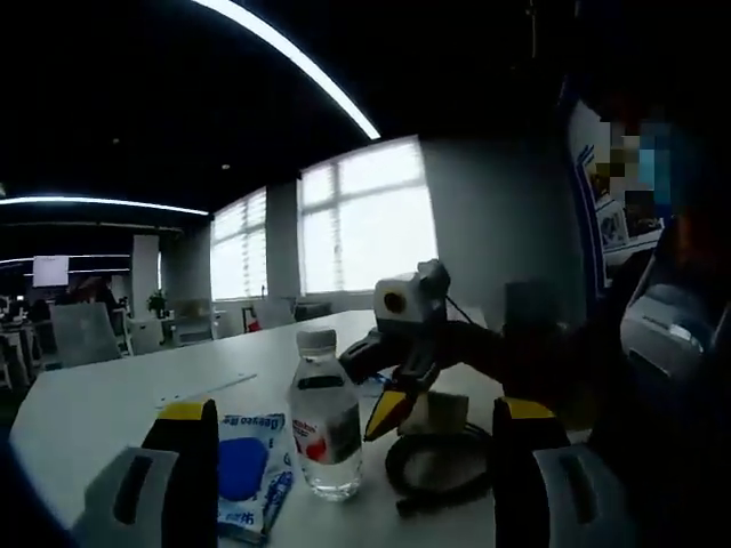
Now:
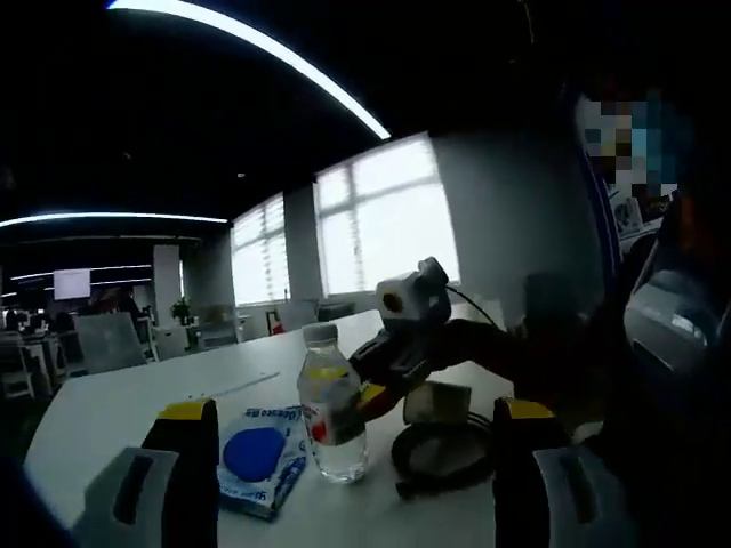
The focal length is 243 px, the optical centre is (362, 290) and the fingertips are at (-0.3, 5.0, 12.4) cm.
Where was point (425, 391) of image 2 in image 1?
[423, 399]
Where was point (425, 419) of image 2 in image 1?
[418, 430]
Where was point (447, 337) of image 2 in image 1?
[449, 340]
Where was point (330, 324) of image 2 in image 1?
[322, 328]
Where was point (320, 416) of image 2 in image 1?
[318, 433]
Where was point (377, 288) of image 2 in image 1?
[373, 287]
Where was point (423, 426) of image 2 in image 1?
[415, 438]
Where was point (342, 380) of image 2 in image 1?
[338, 390]
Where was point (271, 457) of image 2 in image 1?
[255, 472]
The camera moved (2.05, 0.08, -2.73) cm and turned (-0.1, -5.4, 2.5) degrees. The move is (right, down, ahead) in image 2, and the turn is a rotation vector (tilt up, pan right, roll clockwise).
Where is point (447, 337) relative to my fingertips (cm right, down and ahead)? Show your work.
Match in image 1: (449, 340)
Lens distortion: small
With the camera's turn undone = (449, 340) rotated by (0.1, 5.4, -2.5) degrees = (478, 337)
Parallax in x = 478 − 447 = 31 px
Pixels from centre = 478 − 362 = 116 px
Depth = (focal length × move right − pixels from centre × move ahead) ÷ parallax = (243 × 2.05 − 116 × (-2.73)) ÷ 31 = (498.15 − (-316.68)) ÷ 31 = 814.83 ÷ 31 = 26.3 cm
Right of the camera ≈ 9.7 cm
Down from the camera ≈ 5.4 cm
Offset = (right, down, depth) − fingertips = (9.7, 5.4, 26.3) − (-0.3, 5.0, 12.4) = (10.0, 0.4, 13.9) cm
Is that point where the fingertips would close? no
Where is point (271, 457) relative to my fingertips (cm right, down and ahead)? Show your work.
Match in image 1: (255, 472)
Lens distortion: too large to triangulate
Estimated depth ≈ 23.0 cm
Right of the camera ≈ -11.2 cm
Down from the camera ≈ 20.6 cm
Offset = (right, down, depth) − fingertips = (-11.2, 20.6, 23.0) − (-0.3, 5.0, 12.4) = (-10.9, 15.6, 10.6) cm
Is that point where the fingertips would close? no
